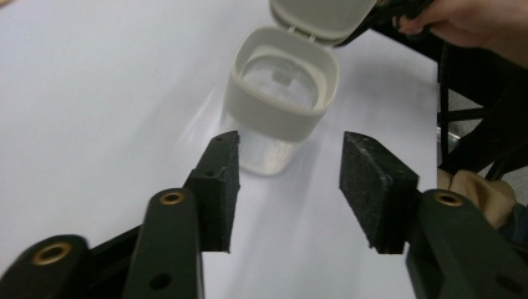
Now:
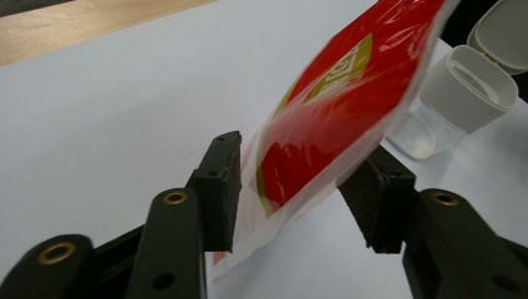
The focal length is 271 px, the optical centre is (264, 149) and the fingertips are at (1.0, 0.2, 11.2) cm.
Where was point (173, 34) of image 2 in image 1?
out of view
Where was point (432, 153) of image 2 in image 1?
[282, 167]
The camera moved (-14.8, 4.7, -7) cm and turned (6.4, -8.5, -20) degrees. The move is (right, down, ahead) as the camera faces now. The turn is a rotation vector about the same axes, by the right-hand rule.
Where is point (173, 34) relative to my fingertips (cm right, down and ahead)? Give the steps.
In image 1: out of view, so can't triangulate
Depth ≈ 30.6 cm
Right of the camera = (x - centre x) * depth / focal length = (173 - 264) * 30.6 / 271 = -10.3 cm
Down from the camera = (y - centre y) * depth / focal length = (34 - 149) * 30.6 / 271 = -13.0 cm
Offset = (right, down, depth) - fingertips = (-10.3, -13.0, 30.6) - (1.0, 0.2, 11.2) = (-11.3, -13.2, 19.4) cm
Would the fingertips close on that exact spot? no
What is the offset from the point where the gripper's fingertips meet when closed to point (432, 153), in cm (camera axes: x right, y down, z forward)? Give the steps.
In image 1: (282, 167)
Lens distortion: small
With the camera's turn undone = (282, 167) rotated by (-6.4, 8.5, 20) degrees = (310, 210)
Parallax in x = 310 - 432 = -122 px
Pixels from centre = 310 - 264 = 46 px
Depth = (focal length * move right - pixels from centre * move ahead) / parallax = (271 * (-14.8) - 46 * (-7)) / (-122) = (-4010.8 - (-322)) / (-122) = -3688.8 / (-122) = 30.2 cm
Right of the camera ≈ 19.0 cm
Down from the camera ≈ 0.5 cm
Offset = (right, down, depth) - fingertips = (19.0, 0.5, 30.2) - (1.0, 0.2, 11.2) = (18.0, 0.3, 19.0) cm
Would the fingertips close on that exact spot? no
